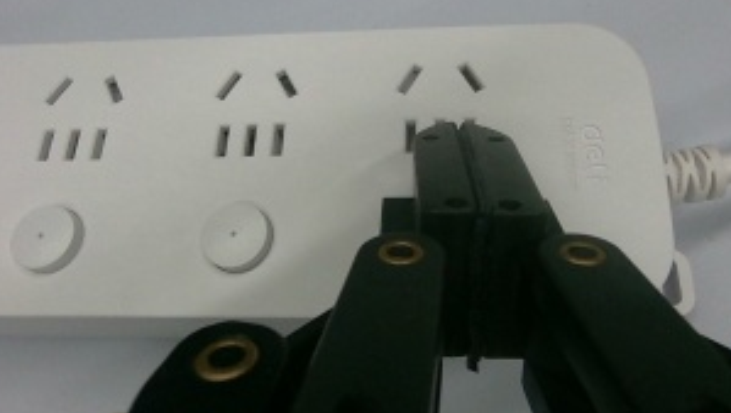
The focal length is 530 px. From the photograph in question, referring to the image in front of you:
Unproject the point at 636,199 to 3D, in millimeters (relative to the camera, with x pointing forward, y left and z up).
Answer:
(101, -54, 1)

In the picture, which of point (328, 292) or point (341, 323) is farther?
point (328, 292)

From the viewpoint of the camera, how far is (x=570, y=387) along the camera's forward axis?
0.068 m

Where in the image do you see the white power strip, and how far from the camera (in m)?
[272, 164], 0.118 m

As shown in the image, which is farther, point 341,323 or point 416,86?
point 416,86

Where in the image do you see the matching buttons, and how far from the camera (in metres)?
(235, 235), 0.112 metres

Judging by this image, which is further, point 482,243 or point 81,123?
point 81,123

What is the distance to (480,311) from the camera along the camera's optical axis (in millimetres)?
82

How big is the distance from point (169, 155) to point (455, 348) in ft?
0.256

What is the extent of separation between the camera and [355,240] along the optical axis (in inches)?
4.30

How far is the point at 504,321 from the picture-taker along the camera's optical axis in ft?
0.268

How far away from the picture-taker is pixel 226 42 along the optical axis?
0.132 metres

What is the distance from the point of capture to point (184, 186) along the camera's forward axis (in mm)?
120

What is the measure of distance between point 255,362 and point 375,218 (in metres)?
0.052

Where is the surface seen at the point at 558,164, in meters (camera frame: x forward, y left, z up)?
(0.106, -0.040, 0.009)

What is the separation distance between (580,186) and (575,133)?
1.2 centimetres

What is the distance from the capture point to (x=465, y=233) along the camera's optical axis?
79 mm

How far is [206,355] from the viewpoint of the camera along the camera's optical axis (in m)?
0.064

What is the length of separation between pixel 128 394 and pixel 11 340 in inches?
1.48
